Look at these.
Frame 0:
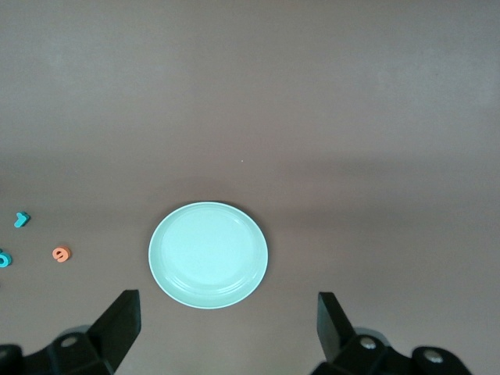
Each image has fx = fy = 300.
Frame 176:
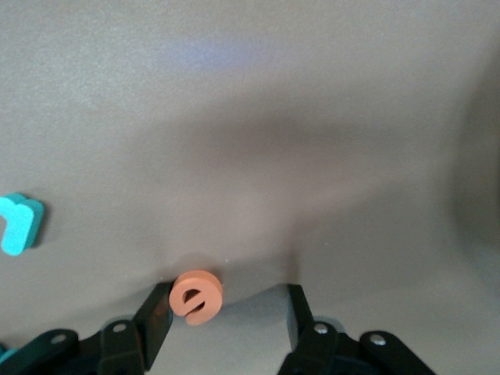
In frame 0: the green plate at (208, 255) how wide ~0.197 meters
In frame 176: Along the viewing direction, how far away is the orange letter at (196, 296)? ~0.143 meters
